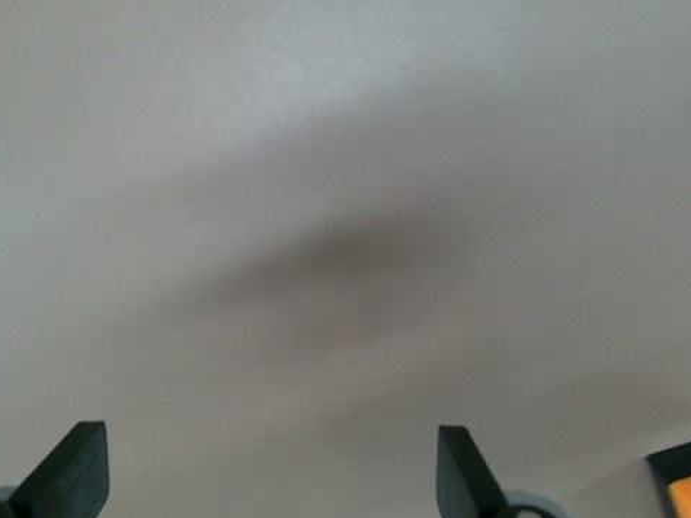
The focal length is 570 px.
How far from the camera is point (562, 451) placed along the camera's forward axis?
0.436 m

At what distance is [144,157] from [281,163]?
9.4cm

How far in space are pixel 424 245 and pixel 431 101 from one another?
0.097 metres

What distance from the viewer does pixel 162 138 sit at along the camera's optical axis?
0.371 metres

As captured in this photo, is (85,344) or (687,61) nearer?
(687,61)

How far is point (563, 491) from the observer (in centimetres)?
44.5

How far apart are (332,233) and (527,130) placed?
0.146m

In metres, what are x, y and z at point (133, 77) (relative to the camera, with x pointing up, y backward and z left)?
(0.120, -0.360, 0.141)

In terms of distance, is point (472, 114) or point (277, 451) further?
point (277, 451)

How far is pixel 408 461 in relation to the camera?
0.438m

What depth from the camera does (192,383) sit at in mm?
419

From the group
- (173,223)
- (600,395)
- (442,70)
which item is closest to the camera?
(442,70)

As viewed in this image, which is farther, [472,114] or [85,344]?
[85,344]

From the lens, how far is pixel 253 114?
0.367 meters

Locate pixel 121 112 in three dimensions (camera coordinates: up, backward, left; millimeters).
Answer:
(98, -366, 151)

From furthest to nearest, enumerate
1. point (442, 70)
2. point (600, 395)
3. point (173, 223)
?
point (600, 395)
point (173, 223)
point (442, 70)

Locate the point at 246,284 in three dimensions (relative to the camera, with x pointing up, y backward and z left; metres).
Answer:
(-0.018, -0.399, 0.071)

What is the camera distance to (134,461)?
0.438 metres

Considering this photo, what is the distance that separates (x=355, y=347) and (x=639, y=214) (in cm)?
21.4

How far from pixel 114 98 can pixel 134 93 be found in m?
0.014

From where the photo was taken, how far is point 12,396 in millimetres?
422

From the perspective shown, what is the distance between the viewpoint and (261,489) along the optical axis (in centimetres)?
44.4

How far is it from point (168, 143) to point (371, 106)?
0.139 m
